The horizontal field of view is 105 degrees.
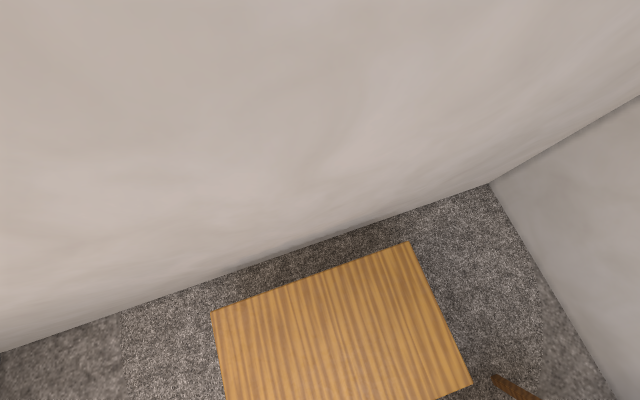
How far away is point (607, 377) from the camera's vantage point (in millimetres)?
1746

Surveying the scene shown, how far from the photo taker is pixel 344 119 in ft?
1.74

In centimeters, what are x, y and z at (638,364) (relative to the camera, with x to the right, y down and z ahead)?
(198.4, 102.5, 152.8)

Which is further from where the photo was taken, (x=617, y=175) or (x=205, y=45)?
(x=617, y=175)

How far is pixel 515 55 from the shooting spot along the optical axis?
0.52 meters

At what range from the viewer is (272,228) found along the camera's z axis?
1.17 metres

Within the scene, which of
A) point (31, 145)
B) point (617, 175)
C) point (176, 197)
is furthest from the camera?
point (617, 175)

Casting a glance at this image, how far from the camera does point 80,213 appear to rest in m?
0.53

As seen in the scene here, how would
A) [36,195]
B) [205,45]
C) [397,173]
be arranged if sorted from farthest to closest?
[397,173] > [36,195] > [205,45]

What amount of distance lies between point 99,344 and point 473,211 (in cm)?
325.4

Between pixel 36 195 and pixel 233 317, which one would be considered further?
pixel 233 317

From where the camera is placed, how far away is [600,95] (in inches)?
38.14

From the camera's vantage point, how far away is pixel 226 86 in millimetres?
354

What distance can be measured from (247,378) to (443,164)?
1567 millimetres

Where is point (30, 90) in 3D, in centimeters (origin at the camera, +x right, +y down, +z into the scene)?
(-32.2, -12.2, 27.3)

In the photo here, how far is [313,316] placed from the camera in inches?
58.79

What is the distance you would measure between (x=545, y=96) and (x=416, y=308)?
1224mm

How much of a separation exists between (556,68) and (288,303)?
1549 mm

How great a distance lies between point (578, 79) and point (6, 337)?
297.6 cm

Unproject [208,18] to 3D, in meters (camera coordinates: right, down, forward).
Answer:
(-0.121, -0.197, 0.266)

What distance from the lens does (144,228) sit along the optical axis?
0.70 m

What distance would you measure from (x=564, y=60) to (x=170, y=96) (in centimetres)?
88.7

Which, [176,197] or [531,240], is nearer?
[176,197]
